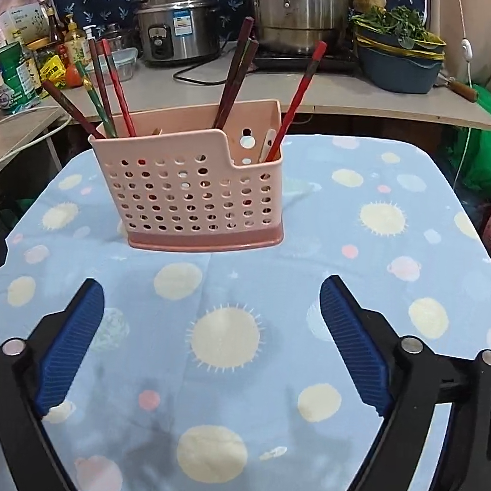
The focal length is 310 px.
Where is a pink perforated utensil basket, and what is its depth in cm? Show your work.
Location: (189, 188)
Edge pixels: (108, 186), (281, 172)
Apparent size = √((281 - 108)² + (186 - 172)²) = 174 px
Real size ≈ 17.7 cm
Distance from the camera = focal length × real size / apparent size = 310 × 17.7 / 174 = 31.5 cm
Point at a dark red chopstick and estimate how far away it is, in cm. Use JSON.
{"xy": [320, 47], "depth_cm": 26.1}
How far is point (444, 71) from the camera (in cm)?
79.9
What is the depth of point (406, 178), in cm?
40.5
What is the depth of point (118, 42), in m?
0.958
